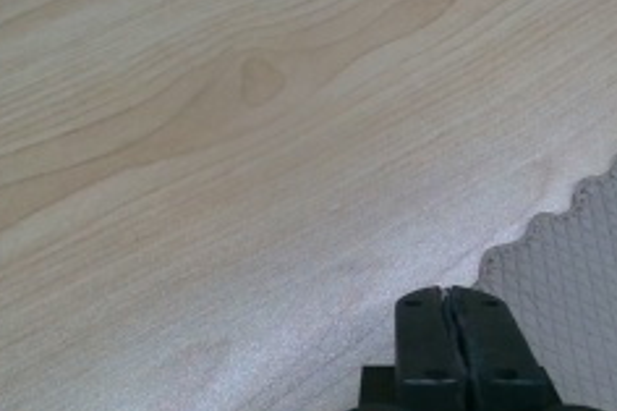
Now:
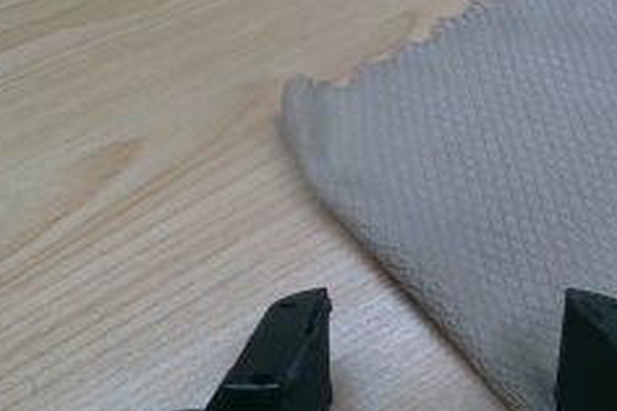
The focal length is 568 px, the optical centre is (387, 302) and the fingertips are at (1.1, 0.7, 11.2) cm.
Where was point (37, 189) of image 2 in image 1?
[108, 408]
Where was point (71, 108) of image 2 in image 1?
[145, 290]
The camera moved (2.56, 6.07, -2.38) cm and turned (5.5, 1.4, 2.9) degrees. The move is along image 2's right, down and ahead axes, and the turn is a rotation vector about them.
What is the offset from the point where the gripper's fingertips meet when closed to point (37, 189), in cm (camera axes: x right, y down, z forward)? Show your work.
In image 1: (108, 408)
Lens distortion: small
With the camera's turn undone = (108, 408) rotated by (-5.5, -1.4, -2.9) degrees = (91, 482)
Shift in y = 482 - 189 = 293 px
Pixels from centre = 482 - 302 = 180 px
Depth = (focal length · move down - pixels from centre · move ahead) / shift = (568 · 6.07 - 180 · (-2.38)) / 293 = (3447.76 - (-428.4)) / 293 = 3876.16 / 293 = 13.2 cm
Right of the camera = (x - centre x) · depth / focal length = (37 - 387) · 13.2 / 568 = -8.1 cm
Down from the camera = (y - centre y) · depth / focal length = (189 - 302) · 13.2 / 568 = -2.6 cm
Offset = (right, down, depth) - fingertips = (-8.1, -2.6, 13.2) - (1.1, 0.7, 11.2) = (-9.2, -3.3, 2.0) cm
If I closed now, would that point be between the fingertips? no
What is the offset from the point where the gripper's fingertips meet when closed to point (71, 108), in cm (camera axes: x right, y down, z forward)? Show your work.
In image 1: (145, 290)
Lens distortion: small
With the camera's turn undone = (145, 290) rotated by (-5.5, -1.4, -2.9) degrees = (129, 358)
Shift in y = 358 - 108 = 250 px
Pixels from centre = 358 - 302 = 56 px
Depth = (focal length · move down - pixels from centre · move ahead) / shift = (568 · 6.07 - 56 · (-2.38)) / 250 = (3447.76 - (-133.28)) / 250 = 3581.04 / 250 = 14.3 cm
Right of the camera = (x - centre x) · depth / focal length = (71 - 387) · 14.3 / 568 = -8.0 cm
Down from the camera = (y - centre y) · depth / focal length = (108 - 302) · 14.3 / 568 = -4.9 cm
Offset = (right, down, depth) - fingertips = (-8.0, -4.9, 14.3) - (1.1, 0.7, 11.2) = (-9.1, -5.6, 3.1) cm
If I closed now, would that point be between the fingertips? no
